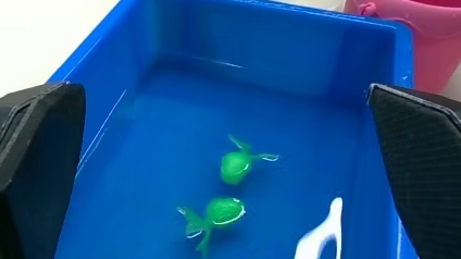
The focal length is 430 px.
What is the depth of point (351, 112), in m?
0.307
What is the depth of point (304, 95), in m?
0.318
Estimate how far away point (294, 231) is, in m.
0.235
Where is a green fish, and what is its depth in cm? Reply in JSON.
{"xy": [224, 211], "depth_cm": 23.5}
